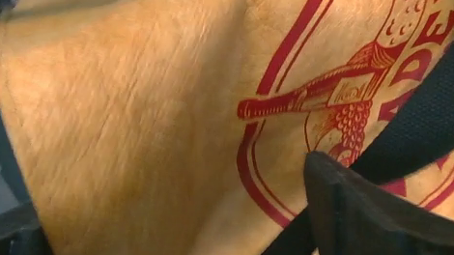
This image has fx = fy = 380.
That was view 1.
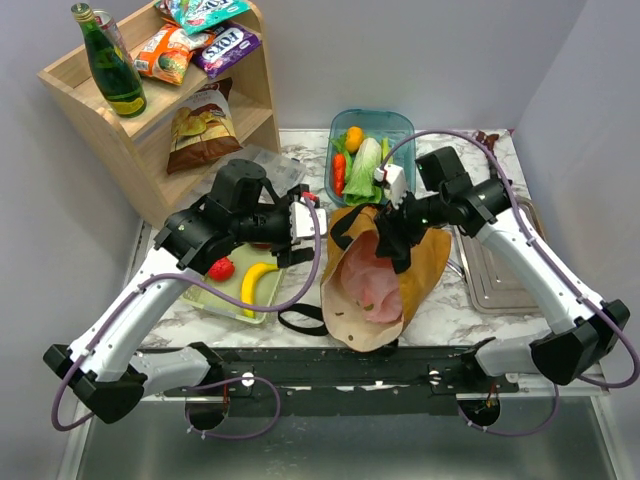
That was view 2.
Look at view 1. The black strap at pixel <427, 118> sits eighty-four millimetres from the gripper's fingertips.
